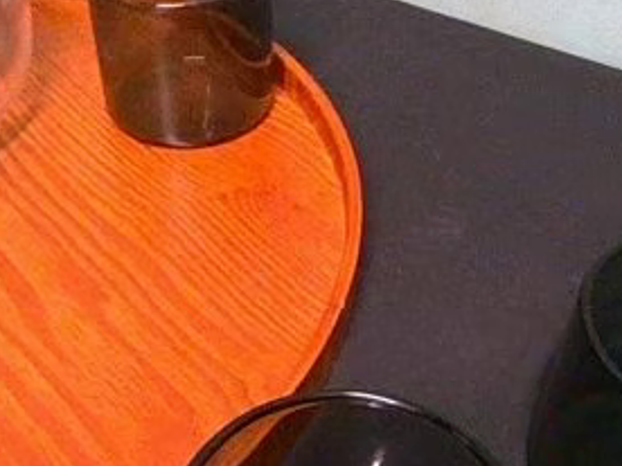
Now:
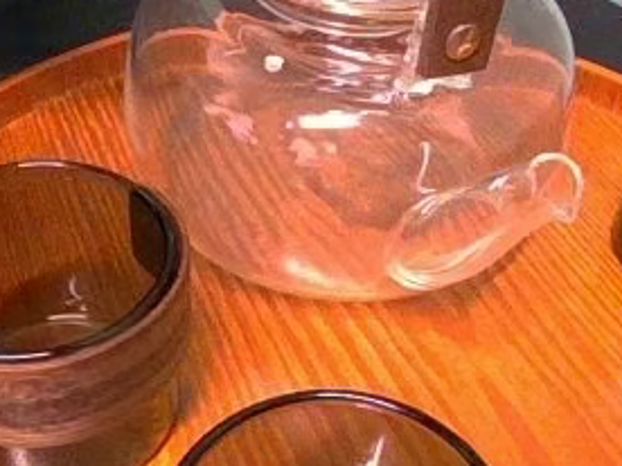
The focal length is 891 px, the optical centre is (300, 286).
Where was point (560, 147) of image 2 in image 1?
[4, 22]
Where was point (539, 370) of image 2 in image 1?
[25, 213]
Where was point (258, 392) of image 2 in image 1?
out of view
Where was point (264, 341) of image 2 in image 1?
out of view
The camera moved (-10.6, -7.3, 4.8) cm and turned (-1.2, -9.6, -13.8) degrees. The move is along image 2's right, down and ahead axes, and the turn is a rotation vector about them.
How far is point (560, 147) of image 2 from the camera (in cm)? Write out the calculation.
In image 1: (4, 22)
Lens distortion: small
Without the rotation = (4, 22) rotated by (1.2, 9.6, 13.8) degrees = (230, -33)
Shift in x = 230 - 560 = -330 px
Pixels from centre = 230 - 300 = -70 px
Depth = (focal length * move right - pixels from centre * move ahead) / shift = (891 * (-10.6) - (-70) * 4.8) / (-330) = (-9444.6 - (-336)) / (-330) = -9108.6 / (-330) = 27.6 cm
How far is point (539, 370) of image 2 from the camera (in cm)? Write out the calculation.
In image 1: (25, 213)
Lens distortion: small
Without the rotation = (25, 213) rotated by (1.2, 9.6, 13.8) degrees = (206, 153)
Shift in x = 206 - 539 = -333 px
Pixels from centre = 206 - 300 = -94 px
Depth = (focal length * move right - pixels from centre * move ahead) / shift = (891 * (-10.6) - (-94) * 4.8) / (-333) = (-9444.6 - (-451.2)) / (-333) = -8993.4 / (-333) = 27.0 cm
